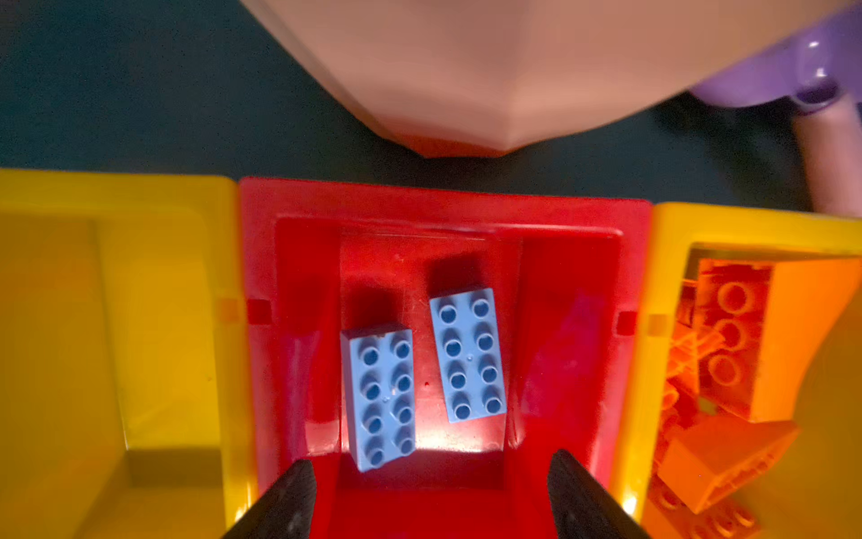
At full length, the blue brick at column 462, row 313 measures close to 6.0 cm.
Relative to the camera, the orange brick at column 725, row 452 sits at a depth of 13.6 cm.
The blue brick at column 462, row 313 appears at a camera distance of 15.0 cm.
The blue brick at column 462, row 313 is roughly 3.1 cm across.
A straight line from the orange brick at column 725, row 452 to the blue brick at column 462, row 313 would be 13.1 cm long.
